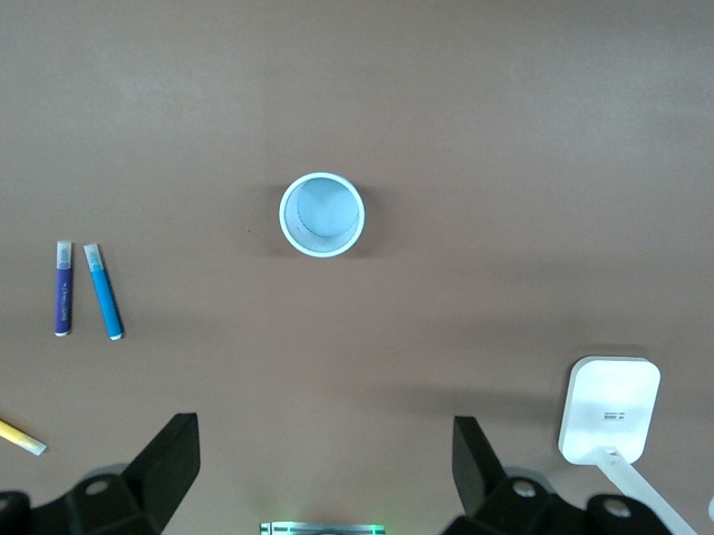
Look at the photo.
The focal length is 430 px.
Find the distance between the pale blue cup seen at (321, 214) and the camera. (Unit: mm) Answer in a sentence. The estimated depth of the pale blue cup seen at (321, 214) from the camera is 549 millimeters.
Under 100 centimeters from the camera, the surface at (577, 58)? Yes.
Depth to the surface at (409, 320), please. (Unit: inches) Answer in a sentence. From the lens, the surface at (409, 320) is about 23.2 inches away.
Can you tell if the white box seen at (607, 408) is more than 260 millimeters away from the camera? Yes.
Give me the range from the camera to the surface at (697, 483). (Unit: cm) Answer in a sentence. From where the picture was taken, the surface at (697, 483) is about 65.5 centimeters away.
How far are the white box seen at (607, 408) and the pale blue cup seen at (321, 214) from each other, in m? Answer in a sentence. The 3D distance between the white box seen at (607, 408) and the pale blue cup seen at (321, 214) comes to 0.481 meters.
